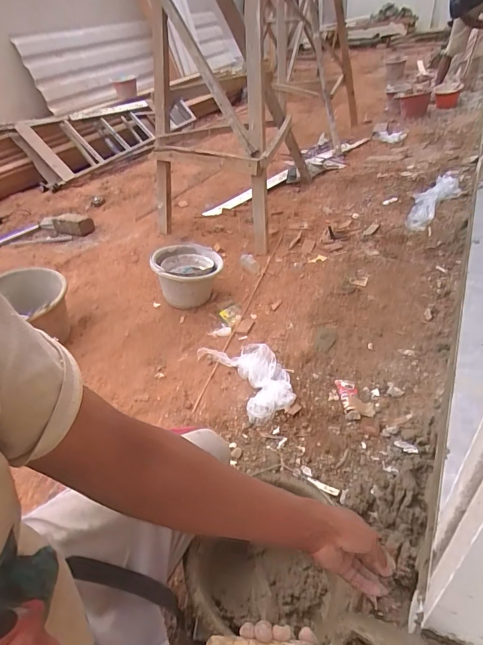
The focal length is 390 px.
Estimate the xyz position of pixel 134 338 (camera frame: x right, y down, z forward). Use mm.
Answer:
(-367, 56, 1351)

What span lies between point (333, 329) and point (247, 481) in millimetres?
911

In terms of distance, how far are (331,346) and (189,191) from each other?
5.814ft

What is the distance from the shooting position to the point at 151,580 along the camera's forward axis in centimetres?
51.8

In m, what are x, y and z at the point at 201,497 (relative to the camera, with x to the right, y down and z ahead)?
(-0.041, 0.179, 0.404)

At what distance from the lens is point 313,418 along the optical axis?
1001 mm

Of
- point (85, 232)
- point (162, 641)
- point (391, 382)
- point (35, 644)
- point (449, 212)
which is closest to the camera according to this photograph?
point (35, 644)

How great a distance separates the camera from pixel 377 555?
20.00 inches

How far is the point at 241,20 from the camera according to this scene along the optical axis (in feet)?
5.220

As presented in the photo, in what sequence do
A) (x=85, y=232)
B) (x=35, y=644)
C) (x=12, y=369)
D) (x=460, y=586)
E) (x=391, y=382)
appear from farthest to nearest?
(x=85, y=232)
(x=391, y=382)
(x=460, y=586)
(x=35, y=644)
(x=12, y=369)

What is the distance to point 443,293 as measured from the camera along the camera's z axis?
4.501 feet

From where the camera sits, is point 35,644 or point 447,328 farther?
point 447,328

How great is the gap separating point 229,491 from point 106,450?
0.143 metres

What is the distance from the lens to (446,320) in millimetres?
1256

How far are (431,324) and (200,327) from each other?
0.775 metres

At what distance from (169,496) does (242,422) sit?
640 mm

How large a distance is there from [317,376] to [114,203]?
1.861 metres

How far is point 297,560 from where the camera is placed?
68.4 cm

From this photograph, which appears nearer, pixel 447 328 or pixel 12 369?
pixel 12 369

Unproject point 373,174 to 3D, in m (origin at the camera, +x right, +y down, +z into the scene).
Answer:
(0.850, -0.949, 2.532)

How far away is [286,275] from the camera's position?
1.591 meters

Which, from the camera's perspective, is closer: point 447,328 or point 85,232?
point 447,328

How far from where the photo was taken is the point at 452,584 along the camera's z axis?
0.385 meters
